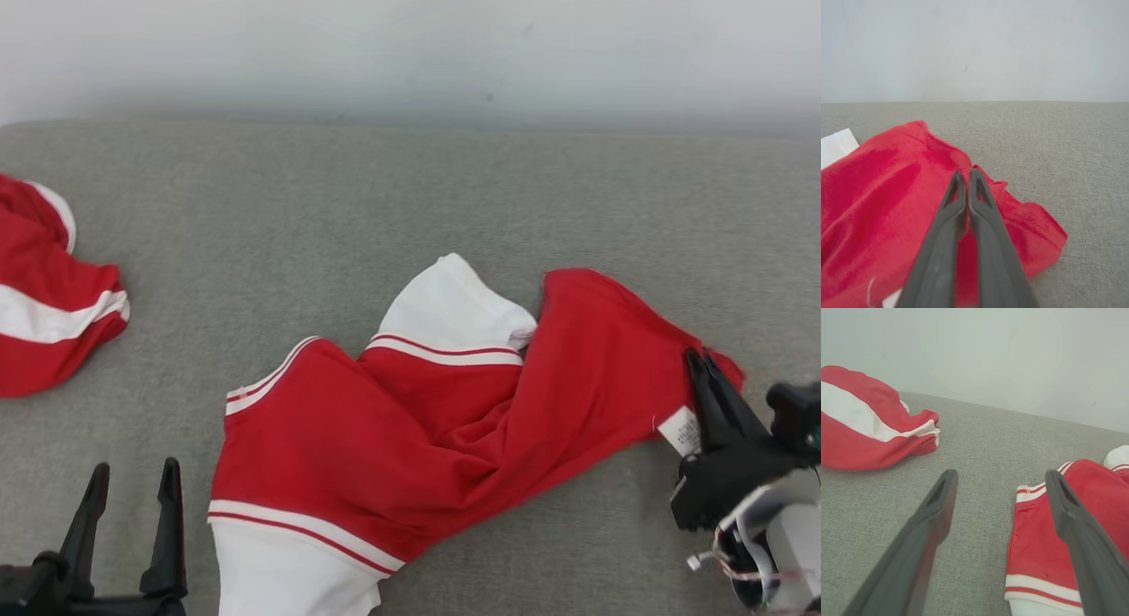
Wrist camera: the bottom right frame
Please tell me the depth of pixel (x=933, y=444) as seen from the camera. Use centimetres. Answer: Depth: 27.4 centimetres.
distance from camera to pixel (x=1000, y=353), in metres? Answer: Roughly 0.562 metres from the viewpoint.
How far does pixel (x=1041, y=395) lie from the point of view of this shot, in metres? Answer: The depth is 0.600 metres.
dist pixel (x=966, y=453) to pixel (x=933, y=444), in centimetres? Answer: 4.2 centimetres
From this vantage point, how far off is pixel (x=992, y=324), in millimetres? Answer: Close to 532 millimetres.
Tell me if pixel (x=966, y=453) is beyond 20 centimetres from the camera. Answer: yes
